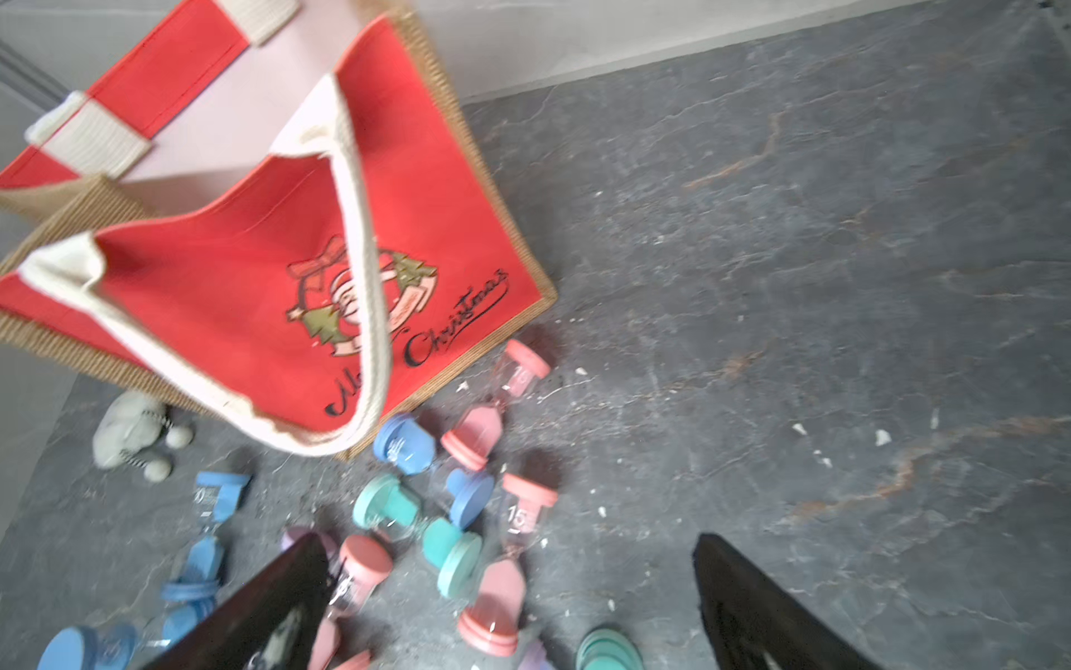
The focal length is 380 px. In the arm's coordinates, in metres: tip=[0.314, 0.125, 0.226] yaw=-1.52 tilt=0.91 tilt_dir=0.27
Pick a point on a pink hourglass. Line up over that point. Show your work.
Pink hourglass: pixel (495, 598)
Where the gripper would land: (597, 525)
Error right in the image ≈ -0.073 m
Error up in the image ≈ -0.044 m
Image right, in the arm's axes = (cos(yaw), sin(yaw)) = (cos(-1.52), sin(-1.52)) = (0.051, -0.999)
Image up, in the arm's axes = (-sin(yaw), cos(yaw)) = (0.999, 0.051)
Move = error right * image right + error up * image up = -0.073 * (0.051, -0.999) + (-0.044) * (0.999, 0.051) = (-0.048, 0.071) m
Target = tip + move = (0.314, 0.125) + (-0.048, 0.071) = (0.266, 0.196) m
Distance to move = sqrt((-0.048)^2 + 0.071^2) = 0.086 m
Already lined up (within 0.02 m)? 0.086 >= 0.02, so no
